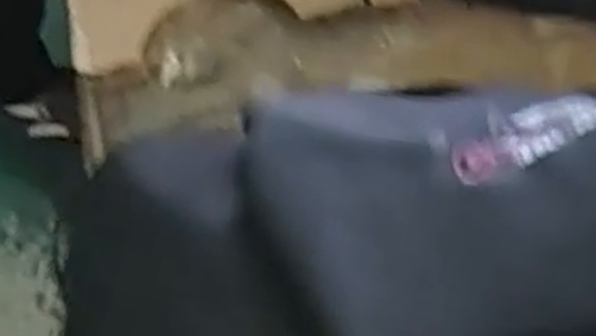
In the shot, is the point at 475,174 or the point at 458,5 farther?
the point at 458,5

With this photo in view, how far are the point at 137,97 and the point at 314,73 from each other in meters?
0.14

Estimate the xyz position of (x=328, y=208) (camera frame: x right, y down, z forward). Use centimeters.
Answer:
(1.7, 2.2, 56.1)

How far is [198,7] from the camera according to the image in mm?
849

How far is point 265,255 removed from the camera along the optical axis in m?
0.55

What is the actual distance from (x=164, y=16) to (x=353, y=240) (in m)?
0.37

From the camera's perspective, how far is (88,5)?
866 mm

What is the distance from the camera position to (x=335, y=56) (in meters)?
0.81

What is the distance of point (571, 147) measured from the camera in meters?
0.57

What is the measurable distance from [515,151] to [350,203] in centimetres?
9.7

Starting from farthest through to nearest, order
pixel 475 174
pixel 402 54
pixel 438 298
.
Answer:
pixel 402 54 > pixel 475 174 > pixel 438 298

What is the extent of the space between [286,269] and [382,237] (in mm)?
52

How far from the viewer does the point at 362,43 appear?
819 mm

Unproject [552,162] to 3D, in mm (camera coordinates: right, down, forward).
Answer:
(138, -3, 557)

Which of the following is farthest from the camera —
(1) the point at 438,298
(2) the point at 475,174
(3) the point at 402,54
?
(3) the point at 402,54

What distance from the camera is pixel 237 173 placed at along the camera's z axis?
1.950 ft

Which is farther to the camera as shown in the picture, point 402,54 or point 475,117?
point 402,54

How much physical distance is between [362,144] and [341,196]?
0.151ft

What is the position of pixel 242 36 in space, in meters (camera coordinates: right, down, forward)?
(-0.043, -0.104, 0.833)

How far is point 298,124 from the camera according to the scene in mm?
622

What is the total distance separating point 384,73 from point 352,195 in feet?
0.84

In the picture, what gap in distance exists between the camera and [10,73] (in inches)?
73.67
